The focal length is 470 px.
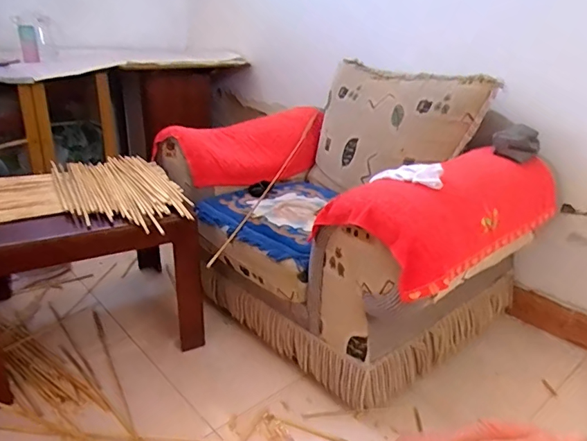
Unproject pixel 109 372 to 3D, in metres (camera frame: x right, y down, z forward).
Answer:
(-0.660, 0.544, 1.682)

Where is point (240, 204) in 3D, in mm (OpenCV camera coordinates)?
(-171, -52, 1513)

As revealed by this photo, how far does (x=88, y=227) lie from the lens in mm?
1215

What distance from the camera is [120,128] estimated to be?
216.6 centimetres

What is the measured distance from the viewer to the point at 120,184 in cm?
149.5

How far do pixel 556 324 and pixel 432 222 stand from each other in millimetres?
815

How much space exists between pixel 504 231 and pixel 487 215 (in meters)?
0.09

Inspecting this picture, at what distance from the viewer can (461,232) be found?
3.243ft

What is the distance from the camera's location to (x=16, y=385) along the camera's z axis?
4.314 feet

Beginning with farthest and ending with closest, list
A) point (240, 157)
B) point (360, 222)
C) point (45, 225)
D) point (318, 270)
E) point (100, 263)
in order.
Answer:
point (100, 263) → point (240, 157) → point (45, 225) → point (318, 270) → point (360, 222)

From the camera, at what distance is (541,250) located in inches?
57.07

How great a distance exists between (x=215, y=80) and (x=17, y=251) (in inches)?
52.90

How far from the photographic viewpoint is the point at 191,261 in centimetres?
135.6

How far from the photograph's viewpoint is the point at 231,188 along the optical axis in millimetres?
1583

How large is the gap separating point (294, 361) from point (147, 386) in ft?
2.35

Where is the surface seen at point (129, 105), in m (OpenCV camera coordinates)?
(-0.708, -0.499, 2.032)

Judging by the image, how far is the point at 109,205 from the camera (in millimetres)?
1351

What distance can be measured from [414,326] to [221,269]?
639 mm

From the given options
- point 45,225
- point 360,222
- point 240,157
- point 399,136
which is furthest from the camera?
point 240,157

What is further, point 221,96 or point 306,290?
point 221,96

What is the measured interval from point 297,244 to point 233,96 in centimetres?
140.6

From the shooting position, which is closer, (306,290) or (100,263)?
(306,290)

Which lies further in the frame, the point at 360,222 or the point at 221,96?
the point at 221,96
